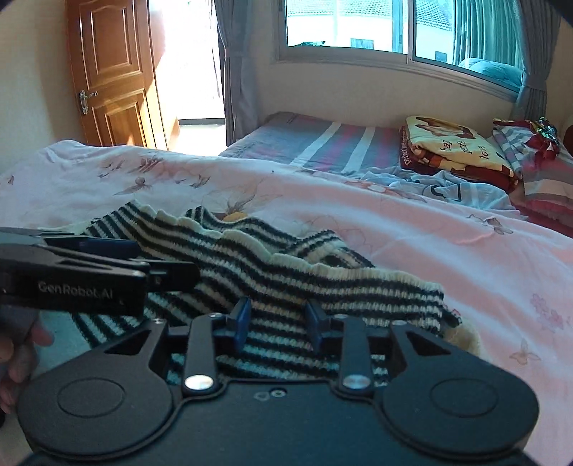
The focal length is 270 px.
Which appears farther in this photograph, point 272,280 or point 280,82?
point 280,82

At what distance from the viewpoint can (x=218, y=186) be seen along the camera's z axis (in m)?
0.293

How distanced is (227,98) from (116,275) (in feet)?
5.855

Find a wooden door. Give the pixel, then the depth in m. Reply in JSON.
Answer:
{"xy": [110, 72], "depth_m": 1.419}

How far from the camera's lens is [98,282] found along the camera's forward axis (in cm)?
9.7

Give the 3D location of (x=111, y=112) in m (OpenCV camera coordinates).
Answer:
(-1.316, -1.023, 1.585)

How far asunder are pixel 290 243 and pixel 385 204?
4.19 inches

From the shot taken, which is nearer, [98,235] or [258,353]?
[258,353]

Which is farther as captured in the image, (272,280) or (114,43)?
(114,43)

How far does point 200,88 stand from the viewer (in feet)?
7.885

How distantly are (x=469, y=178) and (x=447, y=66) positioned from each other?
0.907 m

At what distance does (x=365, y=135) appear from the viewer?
4.266 ft

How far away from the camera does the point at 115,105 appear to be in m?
1.586

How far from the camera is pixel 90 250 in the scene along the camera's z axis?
0.537ft

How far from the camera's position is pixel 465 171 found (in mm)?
828

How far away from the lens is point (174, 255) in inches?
7.75

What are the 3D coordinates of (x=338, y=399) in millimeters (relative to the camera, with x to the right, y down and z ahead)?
(13, 35, 53)

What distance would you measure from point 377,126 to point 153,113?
183.5cm
